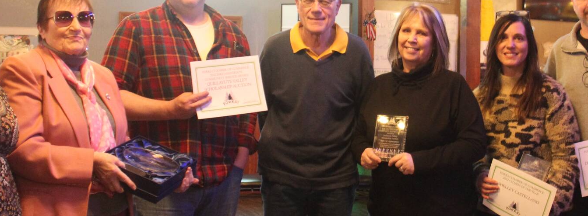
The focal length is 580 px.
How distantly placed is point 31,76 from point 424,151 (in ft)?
4.11

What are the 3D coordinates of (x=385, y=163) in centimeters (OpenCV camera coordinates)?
(33, 20, 207)

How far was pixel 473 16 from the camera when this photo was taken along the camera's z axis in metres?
4.52

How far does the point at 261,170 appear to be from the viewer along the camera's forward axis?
7.69 ft

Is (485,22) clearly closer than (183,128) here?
No

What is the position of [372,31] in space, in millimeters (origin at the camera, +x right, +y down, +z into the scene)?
(806, -784, 5891)

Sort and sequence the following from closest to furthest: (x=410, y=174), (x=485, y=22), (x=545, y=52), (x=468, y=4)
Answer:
(x=410, y=174) < (x=468, y=4) < (x=485, y=22) < (x=545, y=52)

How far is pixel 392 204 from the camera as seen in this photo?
80.5 inches

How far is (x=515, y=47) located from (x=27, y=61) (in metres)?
1.64

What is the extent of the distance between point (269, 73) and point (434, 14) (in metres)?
0.67

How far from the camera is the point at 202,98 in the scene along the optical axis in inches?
79.4

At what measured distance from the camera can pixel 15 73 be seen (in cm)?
175

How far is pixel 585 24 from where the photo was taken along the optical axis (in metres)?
2.31

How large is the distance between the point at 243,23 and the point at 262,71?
14.4ft

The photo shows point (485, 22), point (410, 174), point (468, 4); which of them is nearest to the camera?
point (410, 174)

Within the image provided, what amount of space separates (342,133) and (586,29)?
1.12m

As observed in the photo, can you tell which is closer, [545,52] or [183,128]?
[183,128]

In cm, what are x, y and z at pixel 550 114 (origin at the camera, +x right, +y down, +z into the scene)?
(94, 2, 207)

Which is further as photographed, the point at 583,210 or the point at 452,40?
the point at 452,40

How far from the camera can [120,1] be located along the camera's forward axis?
20.6 ft

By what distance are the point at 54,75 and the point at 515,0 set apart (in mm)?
6048

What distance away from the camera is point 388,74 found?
221cm

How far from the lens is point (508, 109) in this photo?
2117 mm
